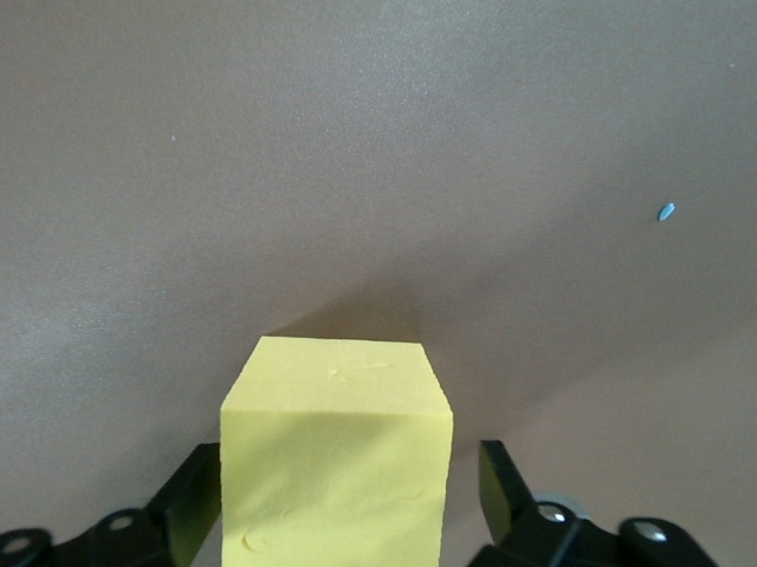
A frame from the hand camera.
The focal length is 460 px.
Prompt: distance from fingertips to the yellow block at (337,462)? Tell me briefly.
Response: 41 mm, roughly.

